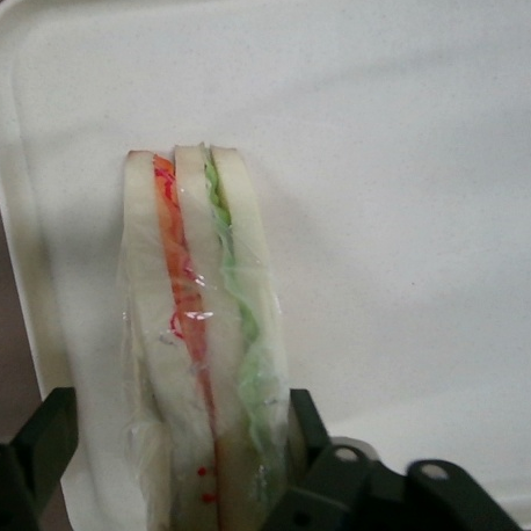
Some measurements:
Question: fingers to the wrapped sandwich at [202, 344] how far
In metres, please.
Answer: 0.038 m

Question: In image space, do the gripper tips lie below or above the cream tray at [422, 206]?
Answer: below

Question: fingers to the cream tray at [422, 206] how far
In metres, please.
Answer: 0.132 m

